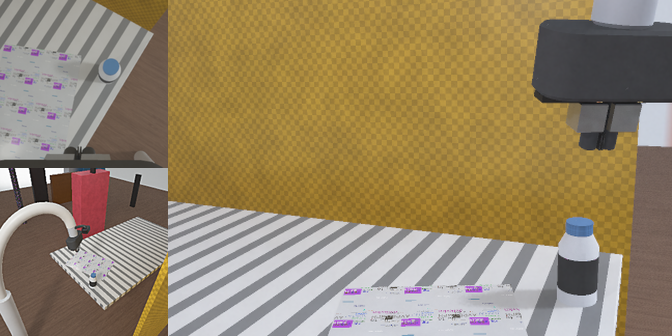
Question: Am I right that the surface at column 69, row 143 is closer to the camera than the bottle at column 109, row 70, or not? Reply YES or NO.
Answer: NO

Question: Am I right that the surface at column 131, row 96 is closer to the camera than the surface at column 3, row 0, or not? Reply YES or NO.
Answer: NO

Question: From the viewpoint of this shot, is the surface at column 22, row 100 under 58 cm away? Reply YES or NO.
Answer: YES

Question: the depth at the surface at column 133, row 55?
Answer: Close to 34.9 cm.

